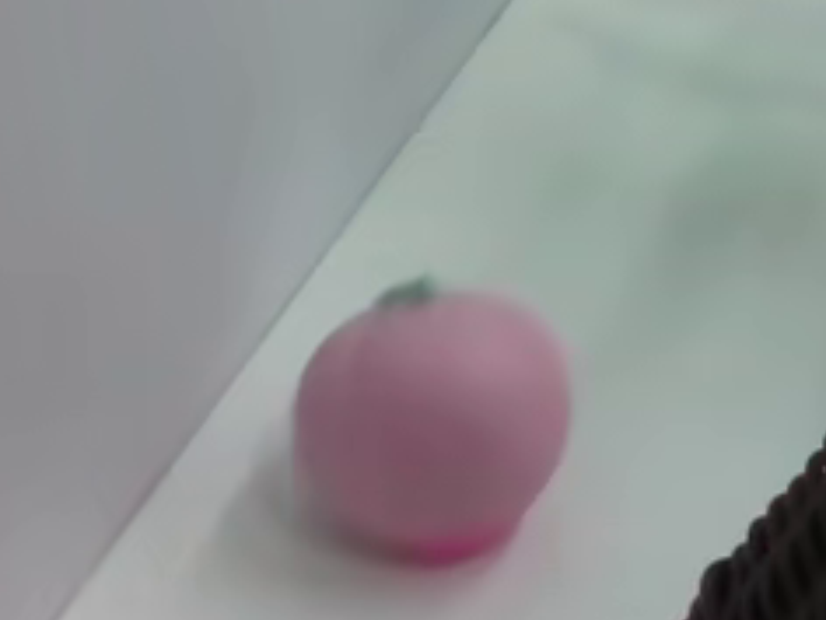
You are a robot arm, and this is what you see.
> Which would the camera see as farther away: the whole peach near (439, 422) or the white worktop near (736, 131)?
the white worktop
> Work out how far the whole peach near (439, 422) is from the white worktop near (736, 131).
20.8 cm
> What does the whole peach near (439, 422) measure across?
6.2 cm
